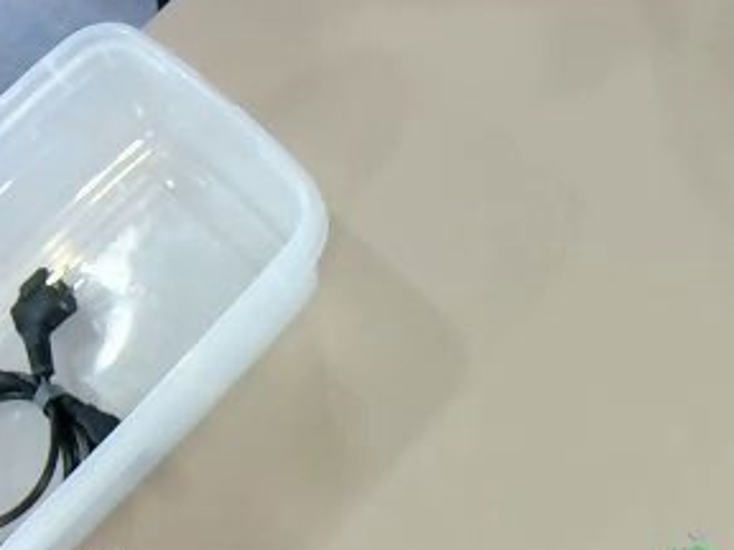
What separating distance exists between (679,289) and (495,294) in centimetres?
11.6

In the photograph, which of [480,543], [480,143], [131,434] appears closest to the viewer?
[131,434]

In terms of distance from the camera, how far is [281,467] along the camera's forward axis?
0.548m

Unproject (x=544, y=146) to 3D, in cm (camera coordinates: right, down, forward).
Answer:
(11.6, -8.5, 59.6)

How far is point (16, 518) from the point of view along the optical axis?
21.38 inches

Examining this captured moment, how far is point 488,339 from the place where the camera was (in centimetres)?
55.9

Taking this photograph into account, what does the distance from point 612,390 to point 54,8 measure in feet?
5.411

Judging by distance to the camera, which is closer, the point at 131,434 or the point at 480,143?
the point at 131,434

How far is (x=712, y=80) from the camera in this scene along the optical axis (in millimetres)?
599

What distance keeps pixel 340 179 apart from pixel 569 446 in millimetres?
227

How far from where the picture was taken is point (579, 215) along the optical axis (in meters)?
0.578

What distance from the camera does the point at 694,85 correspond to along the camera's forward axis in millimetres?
599

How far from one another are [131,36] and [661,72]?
13.78 inches

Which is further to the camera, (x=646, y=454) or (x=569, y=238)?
(x=569, y=238)

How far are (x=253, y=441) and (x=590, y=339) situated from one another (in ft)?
0.705

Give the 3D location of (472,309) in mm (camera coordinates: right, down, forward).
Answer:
(65, 21, 566)

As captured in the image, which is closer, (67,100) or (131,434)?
(131,434)

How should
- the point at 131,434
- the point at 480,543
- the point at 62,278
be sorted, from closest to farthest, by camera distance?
the point at 131,434
the point at 480,543
the point at 62,278

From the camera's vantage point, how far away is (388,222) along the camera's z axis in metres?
0.591

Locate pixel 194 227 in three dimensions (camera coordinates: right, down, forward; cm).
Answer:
(-11.3, -3.2, 60.1)

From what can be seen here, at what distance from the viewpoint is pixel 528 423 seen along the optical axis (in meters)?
0.539

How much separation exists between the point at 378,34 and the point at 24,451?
0.372 metres

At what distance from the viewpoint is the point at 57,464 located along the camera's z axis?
534mm
